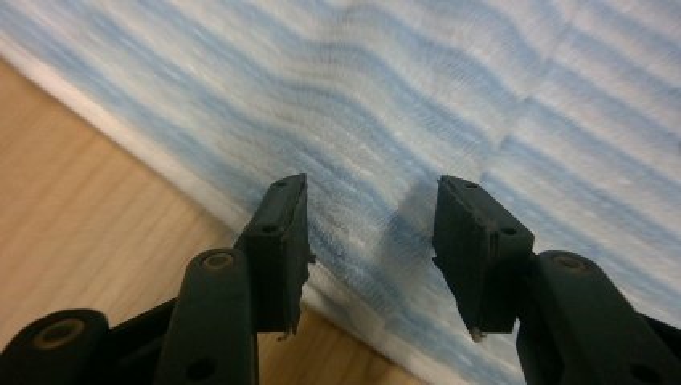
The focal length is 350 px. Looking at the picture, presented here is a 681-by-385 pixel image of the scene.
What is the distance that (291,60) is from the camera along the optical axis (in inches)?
5.36

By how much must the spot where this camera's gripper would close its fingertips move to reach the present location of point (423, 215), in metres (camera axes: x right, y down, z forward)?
(0.020, 0.002, 0.015)

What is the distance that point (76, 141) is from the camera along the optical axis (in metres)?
0.13

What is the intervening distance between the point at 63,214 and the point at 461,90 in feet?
0.51

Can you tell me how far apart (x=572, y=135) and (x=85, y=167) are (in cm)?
18.4

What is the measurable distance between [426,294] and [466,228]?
1.90 inches

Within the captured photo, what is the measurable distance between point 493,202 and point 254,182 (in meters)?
0.08

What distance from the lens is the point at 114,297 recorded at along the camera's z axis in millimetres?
117

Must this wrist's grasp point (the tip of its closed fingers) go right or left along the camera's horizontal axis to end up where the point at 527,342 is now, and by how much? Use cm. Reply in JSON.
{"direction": "right", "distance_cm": 2.7}

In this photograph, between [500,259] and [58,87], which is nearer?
[500,259]

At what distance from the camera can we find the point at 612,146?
131 mm

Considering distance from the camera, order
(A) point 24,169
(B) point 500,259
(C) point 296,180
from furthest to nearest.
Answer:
(A) point 24,169
(C) point 296,180
(B) point 500,259

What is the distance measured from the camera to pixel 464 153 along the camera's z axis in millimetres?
133

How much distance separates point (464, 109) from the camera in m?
0.13

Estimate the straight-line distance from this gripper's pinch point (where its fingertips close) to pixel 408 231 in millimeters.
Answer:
20

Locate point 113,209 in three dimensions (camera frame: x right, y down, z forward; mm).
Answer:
(-82, 6, 125)

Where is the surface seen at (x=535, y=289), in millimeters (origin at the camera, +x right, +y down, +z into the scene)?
(38, 19, 67)

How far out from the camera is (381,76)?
13.4 centimetres

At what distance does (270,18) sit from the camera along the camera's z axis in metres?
0.14

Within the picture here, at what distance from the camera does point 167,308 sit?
0.221 ft

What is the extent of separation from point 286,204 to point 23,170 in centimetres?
11.1

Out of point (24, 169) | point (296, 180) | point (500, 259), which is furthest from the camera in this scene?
point (24, 169)

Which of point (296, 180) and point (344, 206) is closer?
point (296, 180)

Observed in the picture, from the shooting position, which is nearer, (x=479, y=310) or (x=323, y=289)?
(x=479, y=310)

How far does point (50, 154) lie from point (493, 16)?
18.0 centimetres

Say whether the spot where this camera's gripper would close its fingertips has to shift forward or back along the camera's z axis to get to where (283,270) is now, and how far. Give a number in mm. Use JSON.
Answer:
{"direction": "back", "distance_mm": 38}

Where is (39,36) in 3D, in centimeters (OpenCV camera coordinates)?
(-11.6, -6.1, 13.4)
